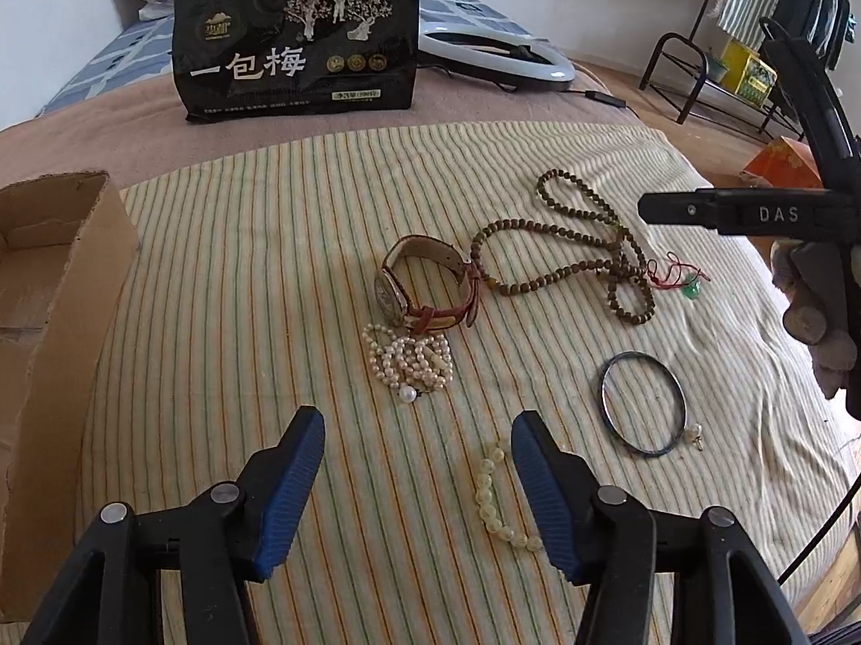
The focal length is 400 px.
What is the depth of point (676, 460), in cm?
18.9
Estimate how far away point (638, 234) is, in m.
0.290
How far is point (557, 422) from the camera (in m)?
0.197
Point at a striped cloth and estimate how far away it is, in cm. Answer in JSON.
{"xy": [392, 611], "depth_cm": 13.8}
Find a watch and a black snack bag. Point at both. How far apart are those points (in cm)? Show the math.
Watch: at (399, 312), depth ~ 20.4 cm
Black snack bag: at (296, 38), depth ~ 29.0 cm
Offset in the image plane ~ 27.3 cm
Depth offset = 29.0 - 20.4 = 8.6 cm
Total distance = sqrt(offset in the image plane**2 + depth offset**2) = sqrt(27.3**2 + 8.6**2) = 28.6 cm
